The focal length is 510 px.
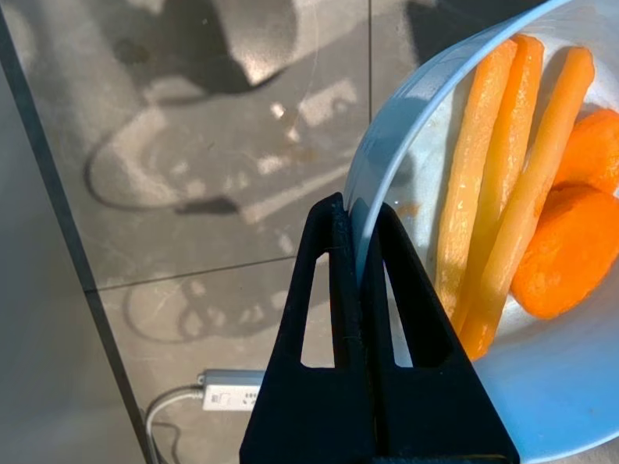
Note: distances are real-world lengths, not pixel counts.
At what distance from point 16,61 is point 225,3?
21.9 centimetres

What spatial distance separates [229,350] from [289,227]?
22.4cm

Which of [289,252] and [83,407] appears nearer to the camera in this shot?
[83,407]

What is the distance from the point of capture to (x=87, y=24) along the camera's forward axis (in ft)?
1.673

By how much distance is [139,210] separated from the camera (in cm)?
62.2

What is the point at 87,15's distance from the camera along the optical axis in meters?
0.506

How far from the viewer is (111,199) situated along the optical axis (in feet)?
1.995

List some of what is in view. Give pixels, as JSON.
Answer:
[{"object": "scraps", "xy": [533, 207]}, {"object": "cable", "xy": [172, 396]}]

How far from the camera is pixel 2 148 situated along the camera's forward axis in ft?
1.314

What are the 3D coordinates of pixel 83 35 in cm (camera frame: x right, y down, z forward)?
(-23.0, -20.0, 51.4)

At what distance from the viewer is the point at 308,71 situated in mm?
582

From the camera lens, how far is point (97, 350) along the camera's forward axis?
568mm

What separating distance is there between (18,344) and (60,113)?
0.922 feet

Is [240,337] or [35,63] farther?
[240,337]

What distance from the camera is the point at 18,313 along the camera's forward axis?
379 millimetres

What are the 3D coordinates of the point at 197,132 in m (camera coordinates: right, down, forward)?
(-0.129, -0.114, 0.588)

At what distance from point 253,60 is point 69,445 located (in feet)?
1.390

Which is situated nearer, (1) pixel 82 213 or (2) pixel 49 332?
(2) pixel 49 332
